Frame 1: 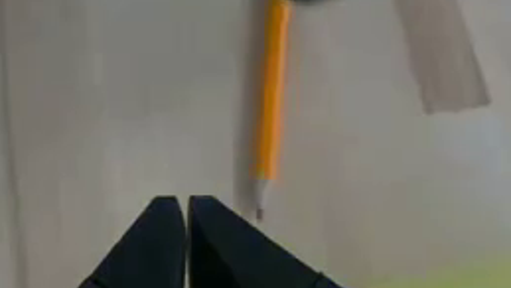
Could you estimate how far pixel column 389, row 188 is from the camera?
Roughly 22.2cm.

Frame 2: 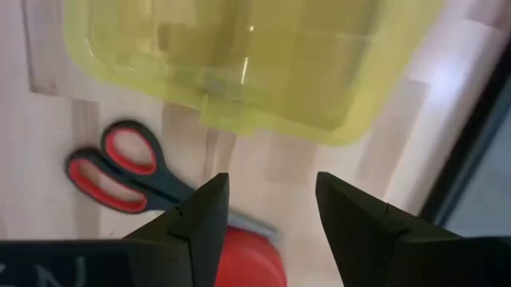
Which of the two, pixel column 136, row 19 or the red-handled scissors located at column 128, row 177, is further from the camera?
The red-handled scissors located at column 128, row 177 is farther.

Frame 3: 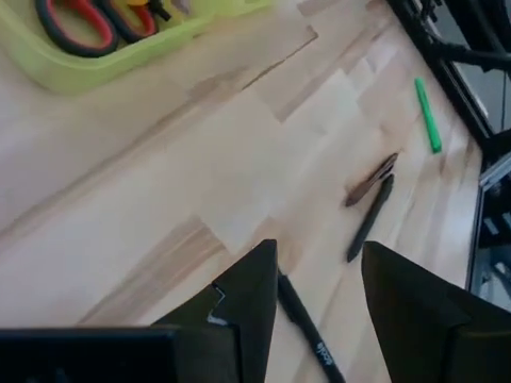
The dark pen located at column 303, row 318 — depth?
25.0cm, roughly.

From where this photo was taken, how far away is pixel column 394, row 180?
Depth: 40.0cm.

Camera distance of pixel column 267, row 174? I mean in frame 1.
Pixel column 267, row 174 sits about 21.9cm away.

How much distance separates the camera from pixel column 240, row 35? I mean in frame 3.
Somewhere near 31.5cm.

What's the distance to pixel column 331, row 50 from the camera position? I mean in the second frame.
20.4cm from the camera.

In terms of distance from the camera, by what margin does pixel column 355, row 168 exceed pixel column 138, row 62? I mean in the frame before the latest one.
Pixel column 355, row 168 is 6.7cm farther back.

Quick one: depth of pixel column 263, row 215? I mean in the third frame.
Estimated at 26.5cm.

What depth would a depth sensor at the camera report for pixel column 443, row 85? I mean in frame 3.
59.9cm.

